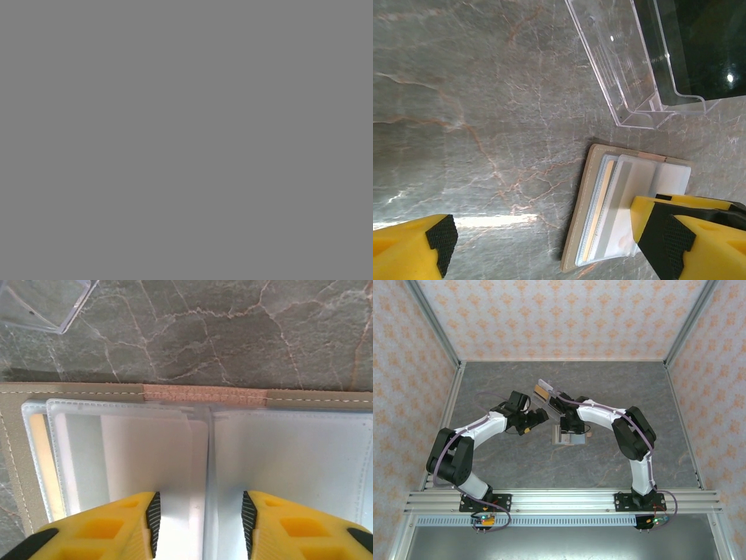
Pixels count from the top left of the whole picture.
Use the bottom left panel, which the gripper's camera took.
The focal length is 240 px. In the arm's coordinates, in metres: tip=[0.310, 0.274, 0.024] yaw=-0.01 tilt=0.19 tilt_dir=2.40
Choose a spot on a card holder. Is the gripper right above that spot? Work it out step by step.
Card holder: pixel (323, 399)
Where the gripper would land: (202, 501)
Offset right in the picture ≈ 0.041 m
Offset up in the picture ≈ 0.041 m
Picture right, in the arm's axes = (cos(yaw), sin(yaw)) = (cos(-0.01), sin(-0.01)) = (1.000, -0.010)
Picture up, in the arm's axes = (-sin(yaw), cos(yaw)) = (0.010, 1.000)
Move = offset right × picture right + offset up × picture up = 0.041 × (1.000, -0.010) + 0.041 × (0.010, 1.000) = (0.041, 0.041) m
Goal = tip + move = (0.310, 0.274) + (0.041, 0.041) = (0.351, 0.315) m
Distance to move = √(0.041² + 0.041²) = 0.058 m
Lined up (within 0.02 m)? 0.058 ≥ 0.02, so no
